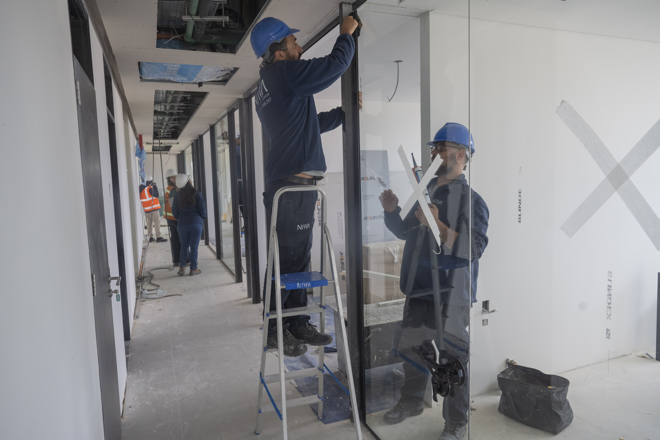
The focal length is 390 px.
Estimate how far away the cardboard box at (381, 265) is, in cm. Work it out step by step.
Endpoints: (383, 241), (383, 301)
Real size ≈ 34.6 cm
Apparent size = 301 - 241 = 60 px
Depth = focal length · real size / apparent size = 390 · 34.6 / 60 = 224.9 cm
